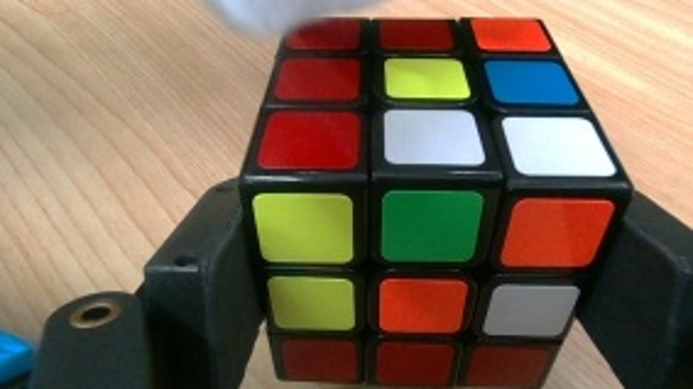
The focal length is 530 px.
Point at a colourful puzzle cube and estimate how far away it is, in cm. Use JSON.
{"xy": [429, 218], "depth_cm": 7.4}
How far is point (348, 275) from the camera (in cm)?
8.2
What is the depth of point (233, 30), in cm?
22.7
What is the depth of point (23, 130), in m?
0.189
